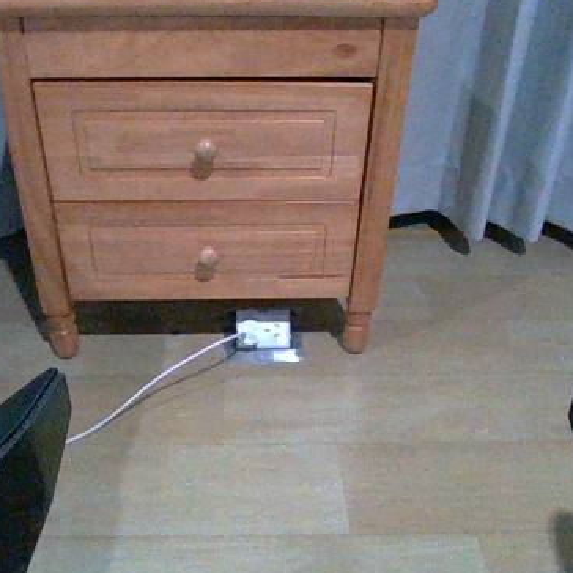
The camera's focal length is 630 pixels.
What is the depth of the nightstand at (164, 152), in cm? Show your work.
True span ≈ 42.4 cm
Edge pixels: (11, 155), (396, 149)
Span in the image = sqrt((396 - 11)^2 + (155 - 149)^2) = 385 px
Distance = focal length * true span / span in the image = 630 * 42.4 / 385 = 69.4 cm
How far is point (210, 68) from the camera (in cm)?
64.1
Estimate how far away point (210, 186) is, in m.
0.714
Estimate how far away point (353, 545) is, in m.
0.635
